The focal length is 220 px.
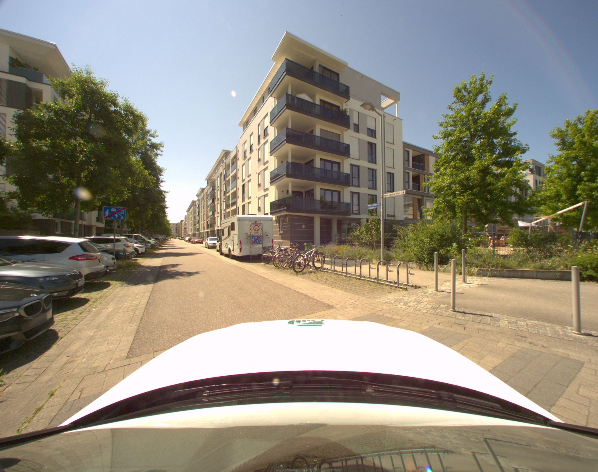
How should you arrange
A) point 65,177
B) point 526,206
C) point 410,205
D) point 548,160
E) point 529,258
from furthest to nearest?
point 410,205
point 548,160
point 65,177
point 526,206
point 529,258

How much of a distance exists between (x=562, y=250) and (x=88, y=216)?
136ft

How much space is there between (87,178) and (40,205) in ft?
7.78

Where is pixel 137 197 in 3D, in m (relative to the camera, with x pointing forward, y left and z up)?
(20.37, 15.05, 3.36)

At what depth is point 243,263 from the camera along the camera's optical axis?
12031 millimetres

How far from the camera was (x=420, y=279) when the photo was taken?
672 centimetres

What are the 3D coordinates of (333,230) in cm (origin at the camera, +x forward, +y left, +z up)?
(2376, -328, 42)

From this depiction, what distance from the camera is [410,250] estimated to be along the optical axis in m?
10.0

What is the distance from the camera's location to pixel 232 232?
1435cm

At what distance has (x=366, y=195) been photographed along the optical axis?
23769mm

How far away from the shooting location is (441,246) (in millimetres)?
8930

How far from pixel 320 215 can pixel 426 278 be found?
14804mm

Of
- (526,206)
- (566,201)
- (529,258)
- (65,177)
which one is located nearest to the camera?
(529,258)

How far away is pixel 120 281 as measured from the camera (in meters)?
8.03

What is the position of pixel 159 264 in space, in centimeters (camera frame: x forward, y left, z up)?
(1280, 825, -170)

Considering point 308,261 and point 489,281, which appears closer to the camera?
point 489,281

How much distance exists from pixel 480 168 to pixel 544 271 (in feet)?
18.9

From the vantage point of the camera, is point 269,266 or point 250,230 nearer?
point 269,266

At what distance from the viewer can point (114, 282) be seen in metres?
7.90

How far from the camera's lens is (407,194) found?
29.3m

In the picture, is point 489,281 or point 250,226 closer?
point 489,281

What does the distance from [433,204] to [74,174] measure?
16719mm

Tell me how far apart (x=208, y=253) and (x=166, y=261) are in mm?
6071
